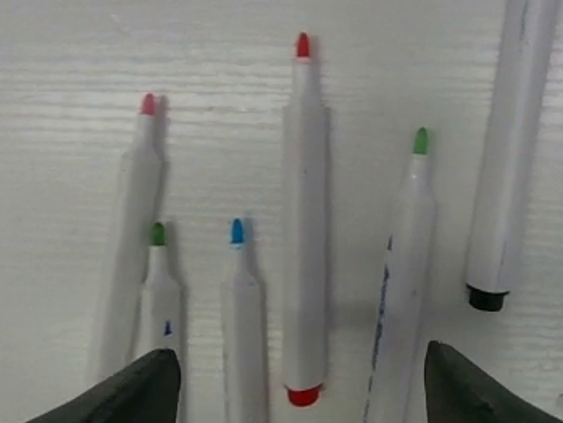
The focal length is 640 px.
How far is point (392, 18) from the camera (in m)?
0.180
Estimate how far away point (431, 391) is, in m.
0.143
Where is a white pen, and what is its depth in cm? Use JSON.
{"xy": [533, 2], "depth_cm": 17.1}
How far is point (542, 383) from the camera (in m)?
0.196
